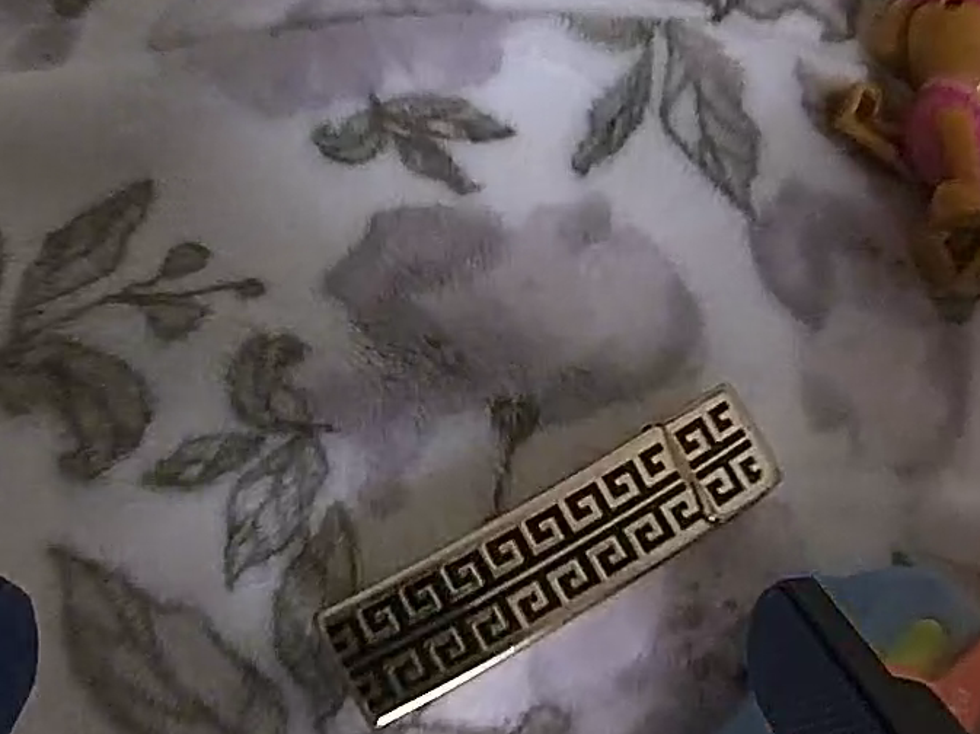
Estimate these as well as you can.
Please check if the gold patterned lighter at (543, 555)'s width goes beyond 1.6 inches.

No.

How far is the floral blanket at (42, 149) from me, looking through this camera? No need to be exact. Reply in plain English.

Maybe 7 inches.

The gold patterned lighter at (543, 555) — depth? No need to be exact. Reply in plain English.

Roughly 5 inches from the viewpoint.

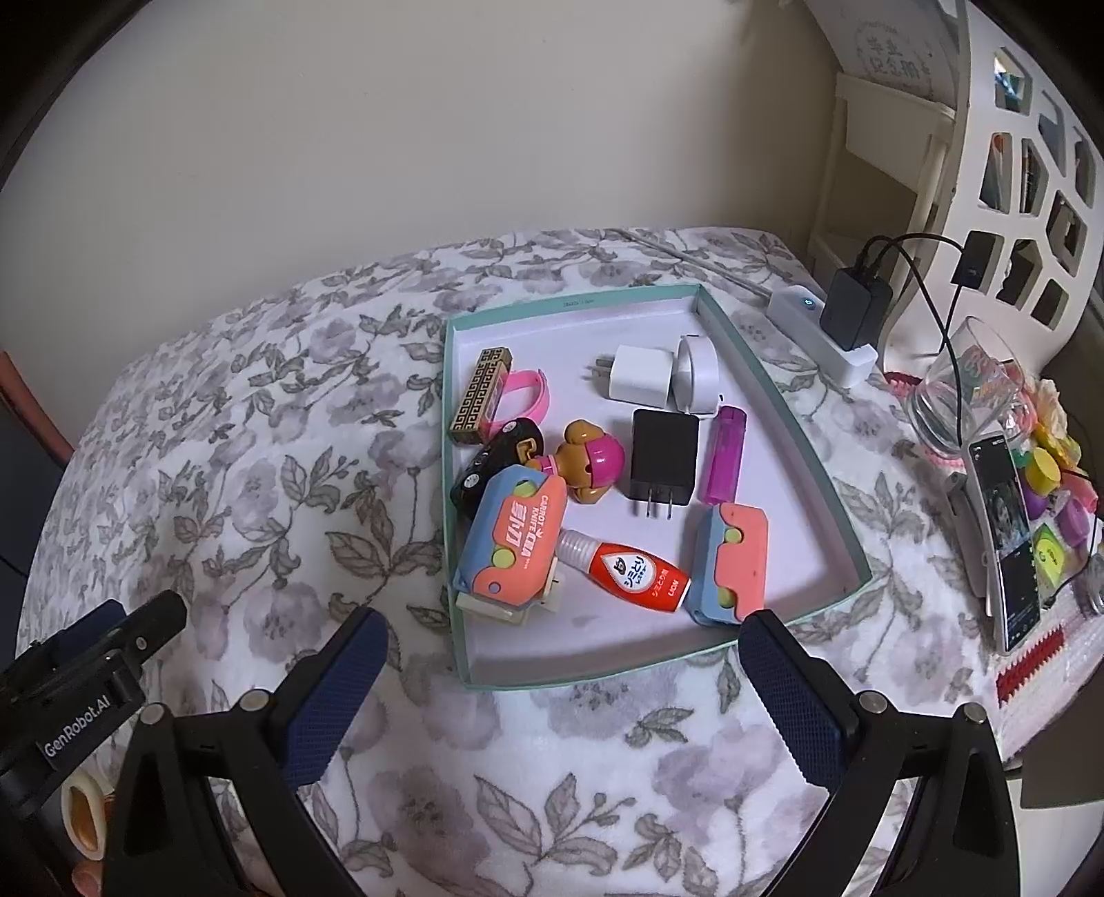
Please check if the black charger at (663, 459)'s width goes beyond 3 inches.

No.

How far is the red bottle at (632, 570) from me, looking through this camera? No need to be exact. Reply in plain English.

Maybe 8 inches.

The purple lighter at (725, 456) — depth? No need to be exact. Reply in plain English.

Roughly 10 inches from the viewpoint.

